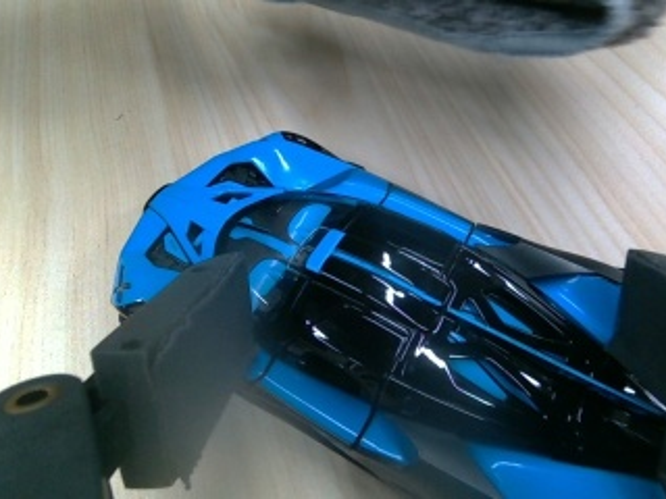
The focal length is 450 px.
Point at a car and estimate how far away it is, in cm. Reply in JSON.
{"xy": [431, 333], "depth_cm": 8.1}
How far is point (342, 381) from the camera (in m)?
0.081
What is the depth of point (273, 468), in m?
0.109
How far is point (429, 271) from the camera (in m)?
0.089
